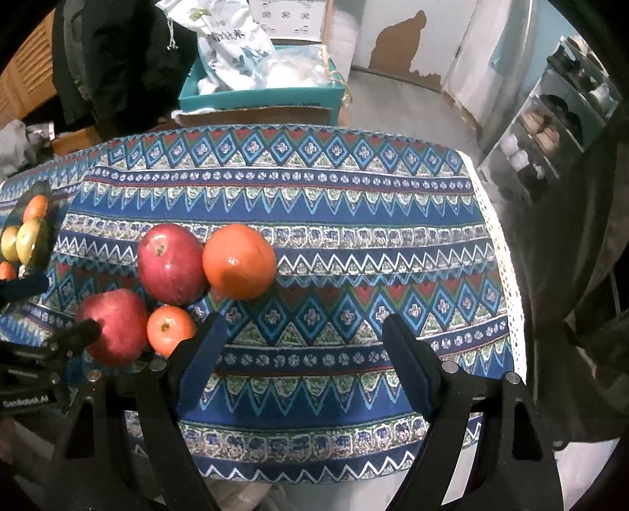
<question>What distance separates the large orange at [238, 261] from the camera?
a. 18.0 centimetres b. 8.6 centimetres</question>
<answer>a</answer>
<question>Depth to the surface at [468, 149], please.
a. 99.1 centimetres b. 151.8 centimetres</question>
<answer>a</answer>
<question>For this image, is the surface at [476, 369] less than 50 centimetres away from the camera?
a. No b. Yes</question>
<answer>b</answer>
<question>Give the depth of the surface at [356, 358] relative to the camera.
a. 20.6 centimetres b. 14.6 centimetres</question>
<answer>a</answer>
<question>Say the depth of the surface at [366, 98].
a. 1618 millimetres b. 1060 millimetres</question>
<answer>b</answer>
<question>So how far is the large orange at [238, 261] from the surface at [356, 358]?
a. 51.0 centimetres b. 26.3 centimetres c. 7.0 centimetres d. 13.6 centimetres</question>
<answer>d</answer>
